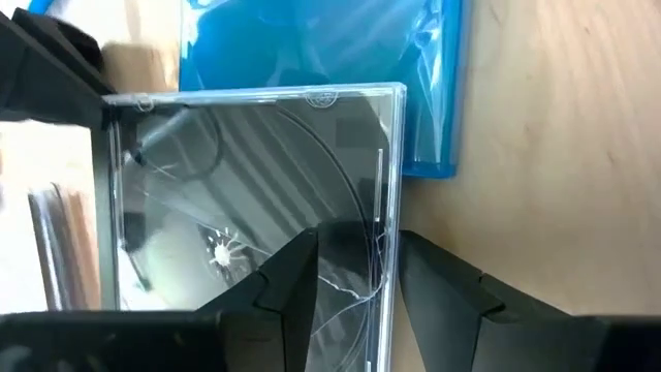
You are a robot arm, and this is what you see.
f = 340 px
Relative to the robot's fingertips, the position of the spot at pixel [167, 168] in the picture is higher.
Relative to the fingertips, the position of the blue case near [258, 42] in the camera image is higher.
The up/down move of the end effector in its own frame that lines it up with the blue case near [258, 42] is 7 centimeters up.
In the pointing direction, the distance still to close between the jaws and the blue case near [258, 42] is 6 centimeters.
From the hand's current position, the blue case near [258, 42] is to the left.
